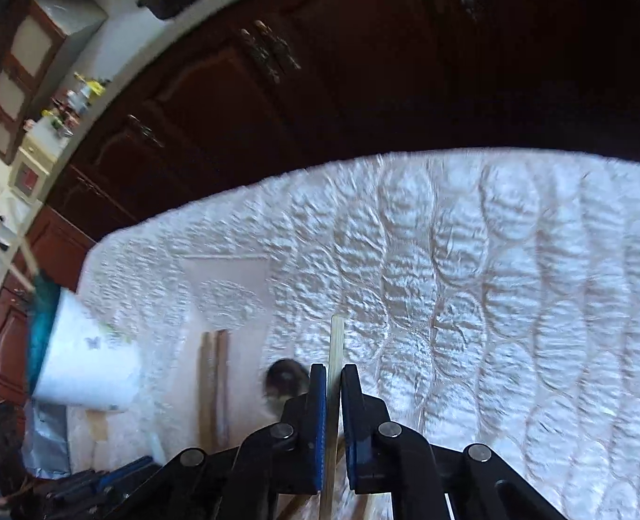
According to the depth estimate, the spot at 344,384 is 10.1 cm from the camera.
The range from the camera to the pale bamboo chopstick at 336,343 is 12.2 cm.
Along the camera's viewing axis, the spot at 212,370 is 19.6 cm out.
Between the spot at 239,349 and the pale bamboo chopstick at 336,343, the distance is 10.3 cm.
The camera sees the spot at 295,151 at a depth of 73.3 cm.
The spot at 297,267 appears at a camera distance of 18.1 cm.
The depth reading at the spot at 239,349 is 19.6 cm.
